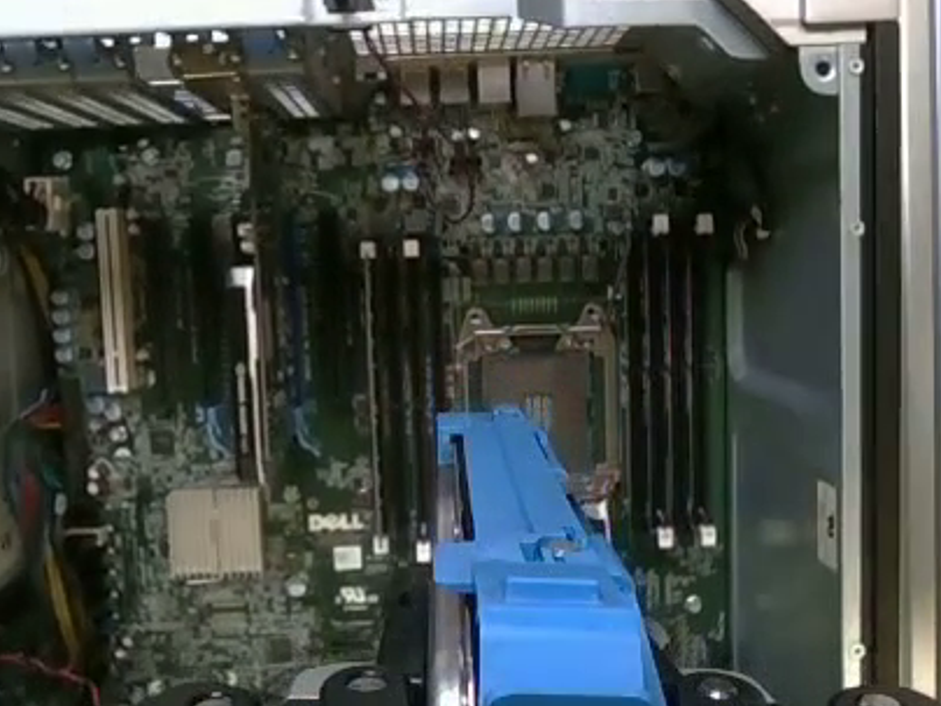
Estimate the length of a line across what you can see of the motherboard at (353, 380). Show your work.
Physical span ≈ 31.7 cm
Edges: (64, 398), (718, 359)
Apparent span = √((718 − 64)² + (398 − 359)²) = 655 px
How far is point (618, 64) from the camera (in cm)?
42.2
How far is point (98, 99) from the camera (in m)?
0.365
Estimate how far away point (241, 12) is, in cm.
28.2
